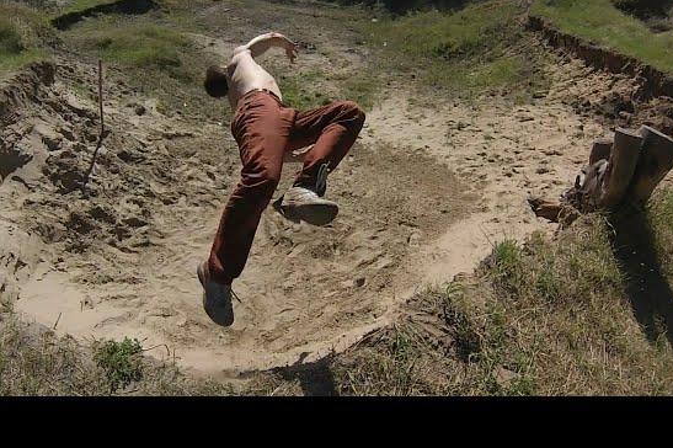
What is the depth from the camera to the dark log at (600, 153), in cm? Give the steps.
Opposite edges: (610, 139), (588, 164)
Real size across the view ~ 30.0 cm
Apparent size = sqrt((610 - 588)**2 + (164 - 139)**2) = 33 px
Focal length ~ 570 px
Distance from the camera = focal length * real size / apparent size = 570 * 30.0 / 33 = 518.2 cm
